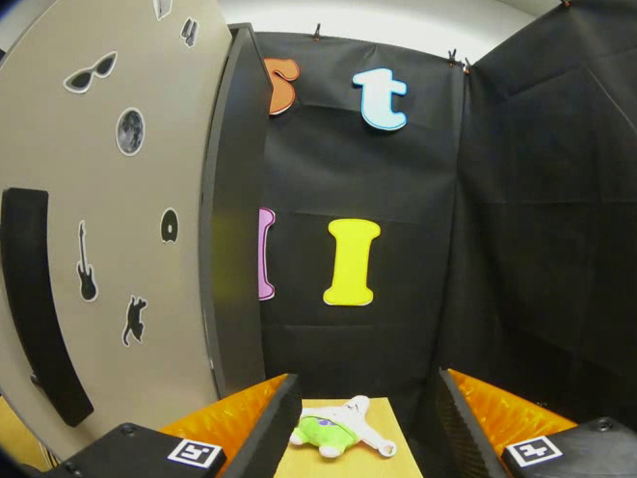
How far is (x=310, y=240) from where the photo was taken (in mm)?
921

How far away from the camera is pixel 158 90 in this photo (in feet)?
0.784

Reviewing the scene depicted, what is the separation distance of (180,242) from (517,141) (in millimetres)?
815

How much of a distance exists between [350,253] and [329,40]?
2.806ft

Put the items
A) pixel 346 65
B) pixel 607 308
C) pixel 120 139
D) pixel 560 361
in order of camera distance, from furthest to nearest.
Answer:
pixel 346 65 → pixel 560 361 → pixel 607 308 → pixel 120 139

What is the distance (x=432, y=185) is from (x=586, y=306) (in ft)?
2.125

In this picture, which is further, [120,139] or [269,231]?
[269,231]

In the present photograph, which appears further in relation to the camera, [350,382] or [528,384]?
[350,382]

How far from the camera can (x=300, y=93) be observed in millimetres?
884

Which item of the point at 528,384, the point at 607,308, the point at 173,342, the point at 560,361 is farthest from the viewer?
the point at 528,384

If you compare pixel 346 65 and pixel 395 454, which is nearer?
pixel 395 454

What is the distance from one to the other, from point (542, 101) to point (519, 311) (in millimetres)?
610

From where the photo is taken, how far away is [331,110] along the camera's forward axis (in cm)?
89.6

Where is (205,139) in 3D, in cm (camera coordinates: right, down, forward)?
(-15.9, -15.3, 38.6)

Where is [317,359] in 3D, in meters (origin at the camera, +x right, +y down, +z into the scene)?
(-0.014, 0.454, 0.956)

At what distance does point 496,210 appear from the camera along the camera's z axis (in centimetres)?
75.2

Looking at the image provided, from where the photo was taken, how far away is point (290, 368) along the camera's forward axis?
95.2cm

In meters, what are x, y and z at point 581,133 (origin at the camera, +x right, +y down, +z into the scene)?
(0.538, -0.258, 0.436)

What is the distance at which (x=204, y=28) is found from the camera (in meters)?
0.286

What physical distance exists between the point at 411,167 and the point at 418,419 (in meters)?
1.090

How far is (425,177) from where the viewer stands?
938 mm

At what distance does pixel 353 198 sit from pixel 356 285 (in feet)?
1.009

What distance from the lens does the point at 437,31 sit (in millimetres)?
949
